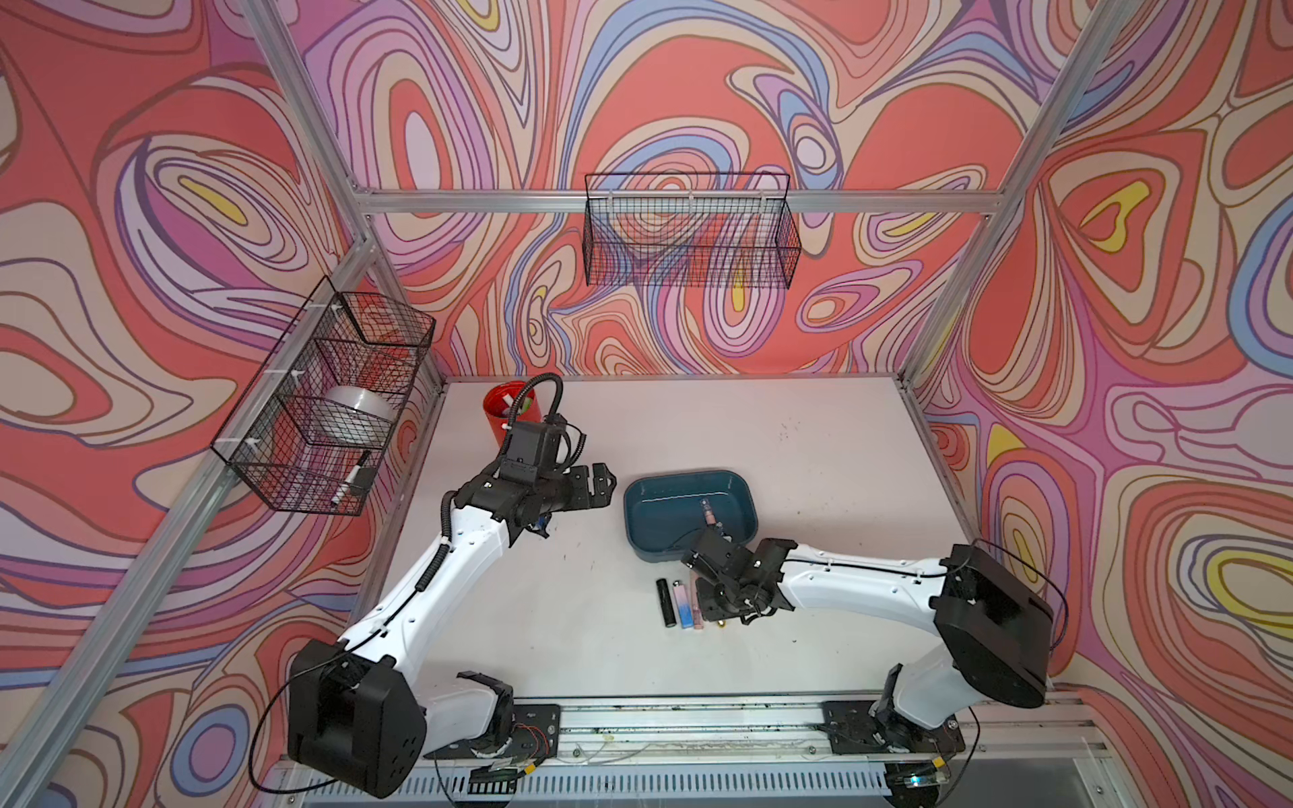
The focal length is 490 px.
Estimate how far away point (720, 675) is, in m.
0.82
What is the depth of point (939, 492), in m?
1.03
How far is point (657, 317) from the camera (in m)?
1.14
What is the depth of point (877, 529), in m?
0.97
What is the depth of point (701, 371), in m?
1.26
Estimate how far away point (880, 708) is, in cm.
66.9
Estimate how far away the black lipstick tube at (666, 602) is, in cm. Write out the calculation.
Endpoints: (660, 577), (673, 628)
Real size ≈ 8.7 cm
Size in the image = √((673 - 660)² + (628 - 577)²) = 53 px
Depth = focal length · real size / size in the image = 490 · 8.7 / 53 = 80.4 cm
